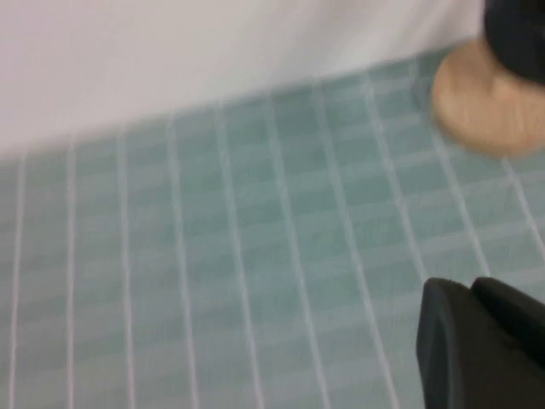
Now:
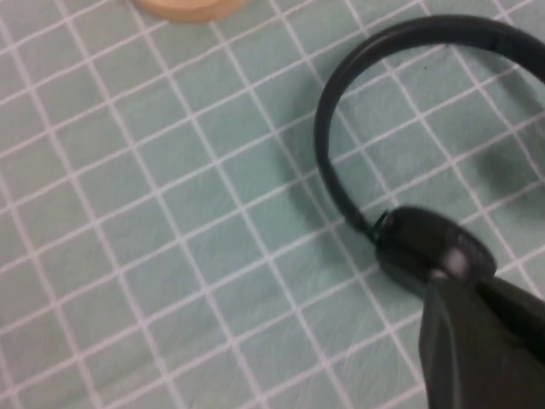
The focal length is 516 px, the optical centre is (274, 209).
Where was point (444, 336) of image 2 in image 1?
on the gripper
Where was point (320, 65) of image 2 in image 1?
out of view
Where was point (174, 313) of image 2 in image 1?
hidden
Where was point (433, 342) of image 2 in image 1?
on the gripper
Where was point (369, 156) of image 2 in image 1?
out of view
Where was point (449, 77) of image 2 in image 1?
out of view
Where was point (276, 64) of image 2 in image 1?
out of view
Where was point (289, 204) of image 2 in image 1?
out of view
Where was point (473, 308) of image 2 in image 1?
on the gripper
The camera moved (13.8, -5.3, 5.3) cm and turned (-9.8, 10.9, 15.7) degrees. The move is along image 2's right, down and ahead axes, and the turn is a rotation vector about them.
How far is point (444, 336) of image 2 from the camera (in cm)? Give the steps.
In image 1: it moves with the camera, so can't triangulate
Depth ≈ 10.0 cm
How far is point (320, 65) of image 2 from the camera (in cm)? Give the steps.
In image 1: out of view, so can't triangulate
Depth ≈ 33.2 cm
